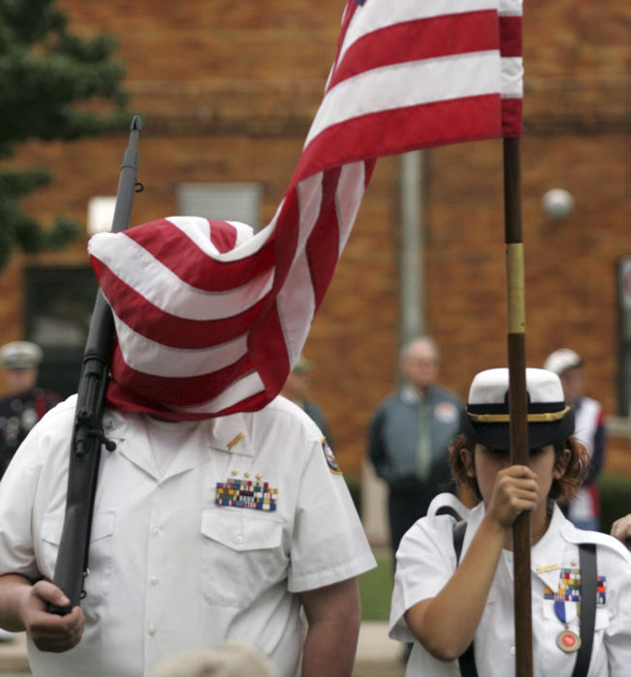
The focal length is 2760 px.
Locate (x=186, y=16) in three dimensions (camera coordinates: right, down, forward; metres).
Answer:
(-1.44, -3.58, 30.83)

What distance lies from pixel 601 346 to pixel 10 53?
966 cm

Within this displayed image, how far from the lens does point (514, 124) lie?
5.71 meters

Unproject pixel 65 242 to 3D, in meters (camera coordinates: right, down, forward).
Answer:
(-2.28, -0.88, 25.17)

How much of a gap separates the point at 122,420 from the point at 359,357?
79.6 ft

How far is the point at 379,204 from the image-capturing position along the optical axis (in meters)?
30.7

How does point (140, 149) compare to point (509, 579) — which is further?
point (140, 149)

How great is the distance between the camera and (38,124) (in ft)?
78.9

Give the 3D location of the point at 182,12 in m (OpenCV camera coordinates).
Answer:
(-1.49, -3.64, 30.83)

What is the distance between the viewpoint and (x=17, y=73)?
75.2 feet

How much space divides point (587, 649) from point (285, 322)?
105 cm

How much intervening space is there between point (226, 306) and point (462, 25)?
780 mm

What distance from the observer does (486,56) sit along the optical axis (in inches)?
227

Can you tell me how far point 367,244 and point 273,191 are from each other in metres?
1.19

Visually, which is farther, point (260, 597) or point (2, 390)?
point (2, 390)

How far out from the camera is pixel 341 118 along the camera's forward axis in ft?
19.2

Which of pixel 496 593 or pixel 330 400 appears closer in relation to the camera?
pixel 496 593

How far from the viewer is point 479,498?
6.35m

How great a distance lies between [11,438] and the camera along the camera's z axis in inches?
677

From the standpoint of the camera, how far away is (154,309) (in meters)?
5.88

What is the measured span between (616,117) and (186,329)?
25.3 meters
